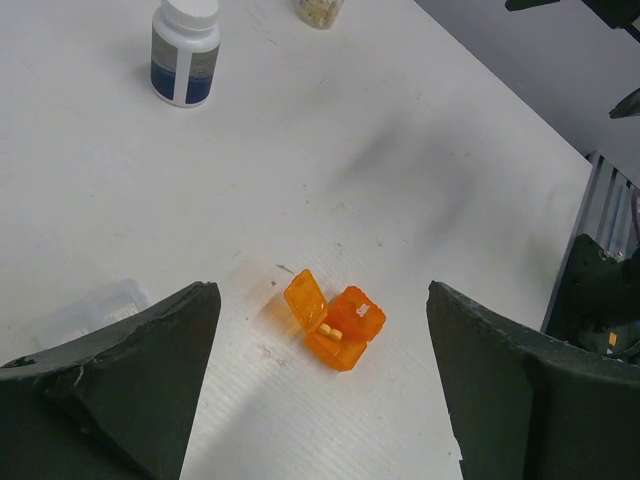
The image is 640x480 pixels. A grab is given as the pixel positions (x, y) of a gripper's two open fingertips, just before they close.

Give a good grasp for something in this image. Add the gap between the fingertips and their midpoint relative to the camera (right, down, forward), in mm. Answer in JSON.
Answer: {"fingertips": [[296, 353], [352, 281]], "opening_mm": 78, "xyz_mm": [5, 55, 302]}

